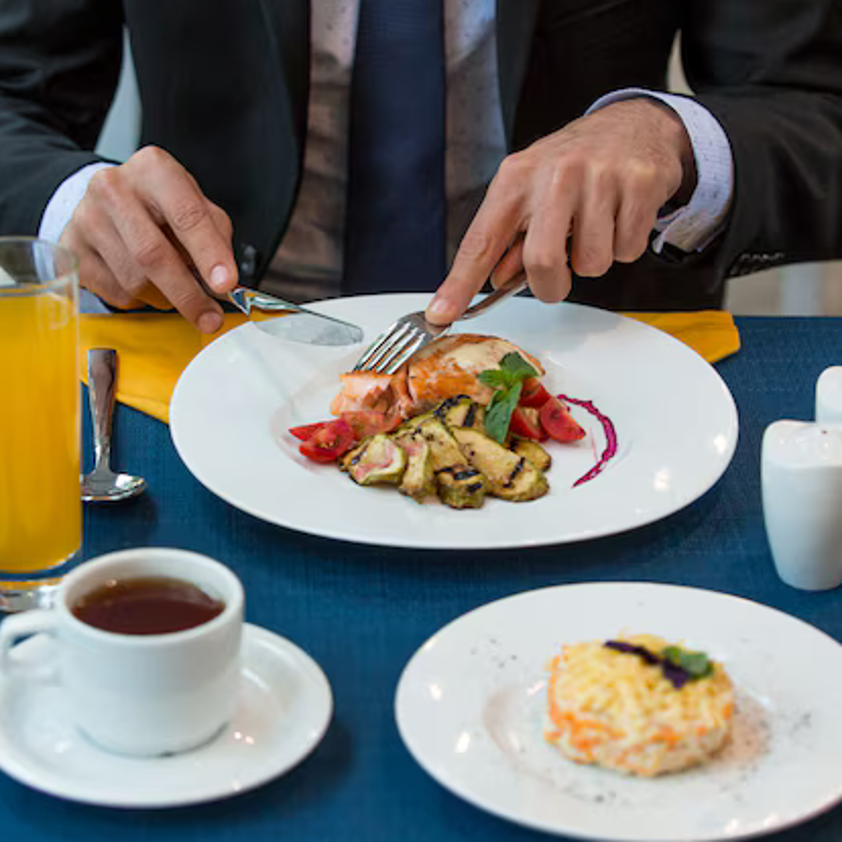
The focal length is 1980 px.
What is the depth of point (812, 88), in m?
1.36
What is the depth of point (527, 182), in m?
1.10
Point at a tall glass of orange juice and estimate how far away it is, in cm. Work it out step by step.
Location: (17, 417)
Opposite edges: (13, 238), (21, 609)
Span in pixels = sqrt((21 - 13)^2 + (609 - 238)^2) = 371 px
True span: about 16.2 cm
Depth = focal length * true span / span in pixels = 1980 * 16.2 / 371 = 86.5 cm
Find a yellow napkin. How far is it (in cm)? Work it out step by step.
Location: (177, 346)
Opposite edges: (80, 352), (733, 328)
Span in pixels = sqrt((733 - 80)^2 + (352 - 328)^2) = 653 px
True span: about 38.4 cm
Depth = focal length * true span / span in pixels = 1980 * 38.4 / 653 = 116.4 cm
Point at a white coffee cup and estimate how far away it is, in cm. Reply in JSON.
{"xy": [137, 664], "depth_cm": 76.4}
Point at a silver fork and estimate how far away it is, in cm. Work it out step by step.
Location: (422, 332)
Opposite edges: (352, 369), (525, 279)
Span in pixels = sqrt((525 - 352)^2 + (369 - 279)^2) = 195 px
True span: about 10.8 cm
Depth = focal length * true span / span in pixels = 1980 * 10.8 / 195 = 109.7 cm
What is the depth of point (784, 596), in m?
0.91
